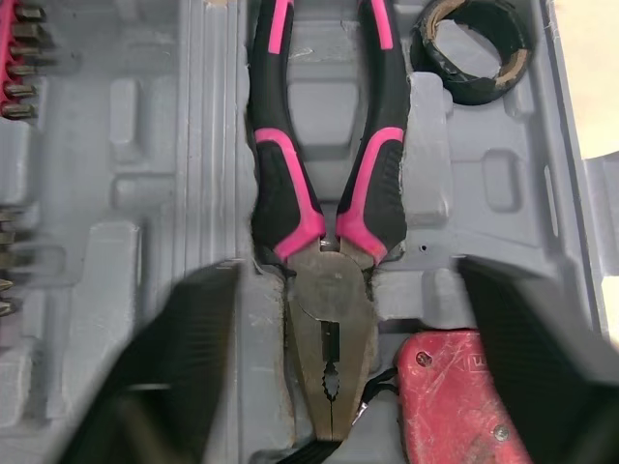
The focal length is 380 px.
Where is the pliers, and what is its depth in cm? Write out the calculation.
Location: (332, 319)
Edge pixels: (251, 220), (404, 220)
Size in pixels = 404 - 251 = 153 px
Actual size ≈ 4.9 cm
Distance = focal length × actual size / size in pixels = 380 × 4.9 / 153 = 12.2 cm
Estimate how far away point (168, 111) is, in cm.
13.2
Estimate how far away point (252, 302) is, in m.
0.120
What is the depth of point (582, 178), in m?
0.131
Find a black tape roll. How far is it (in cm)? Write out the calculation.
Location: (495, 19)
Edge pixels: (410, 52), (532, 52)
Size in pixels = 532 - 410 = 122 px
Actual size ≈ 4.6 cm
Distance = focal length × actual size / size in pixels = 380 × 4.6 / 122 = 14.3 cm
